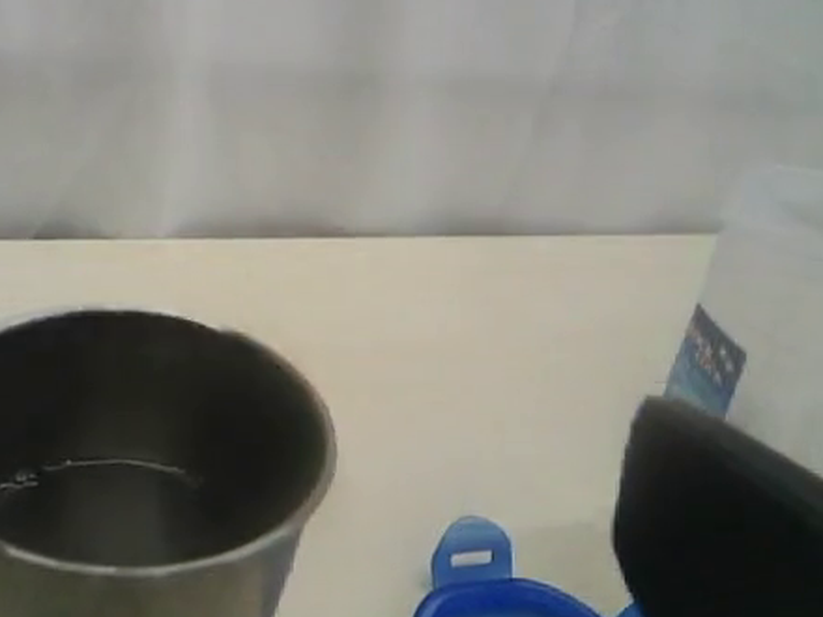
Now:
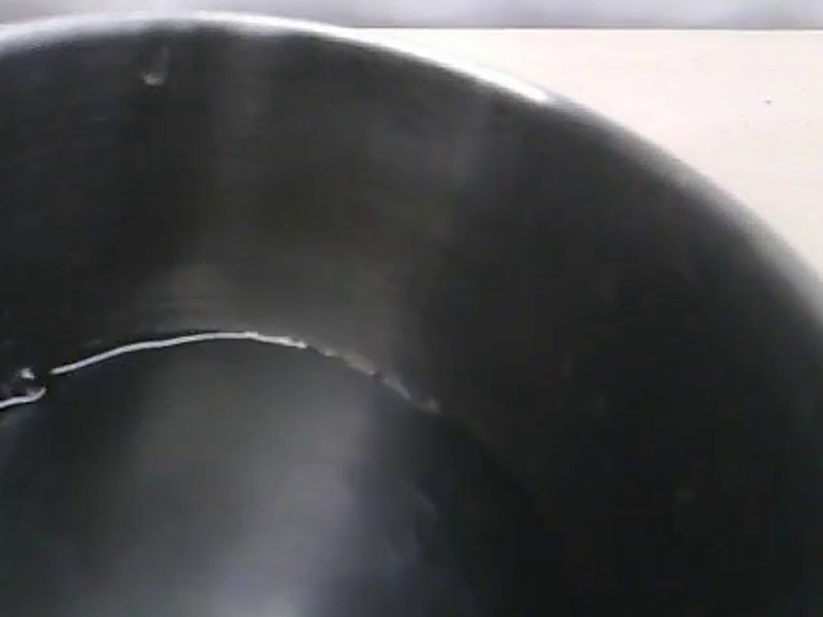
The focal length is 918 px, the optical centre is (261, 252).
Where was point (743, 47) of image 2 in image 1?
[649, 247]
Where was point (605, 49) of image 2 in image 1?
[527, 251]
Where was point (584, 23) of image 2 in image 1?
[513, 229]
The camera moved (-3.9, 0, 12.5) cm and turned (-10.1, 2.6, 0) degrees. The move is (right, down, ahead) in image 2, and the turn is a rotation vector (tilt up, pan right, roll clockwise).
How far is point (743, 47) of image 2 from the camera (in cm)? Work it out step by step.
Match in image 1: (649, 247)
Lens distortion: small
With the camera's turn undone = (649, 247) rotated by (10.1, -2.6, 0) degrees = (607, 85)
Parallax in x = 607 - 743 = -136 px
Pixels from centre = 607 - 261 = 346 px
Depth = (focal length * move right - pixels from centre * move ahead) / parallax = (918 * (-3.9) - 346 * 12.5) / (-136) = (-3580.2 - 4325) / (-136) = -7905.2 / (-136) = 58.1 cm
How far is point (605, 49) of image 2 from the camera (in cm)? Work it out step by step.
Match in image 1: (527, 251)
Lens distortion: small
With the camera's turn undone = (527, 251) rotated by (10.1, -2.6, 0) degrees = (486, 88)
Parallax in x = 486 - 605 = -119 px
Pixels from centre = 486 - 261 = 225 px
Depth = (focal length * move right - pixels from centre * move ahead) / parallax = (918 * (-3.9) - 225 * 12.5) / (-119) = (-3580.2 - 2812.5) / (-119) = -6392.7 / (-119) = 53.7 cm
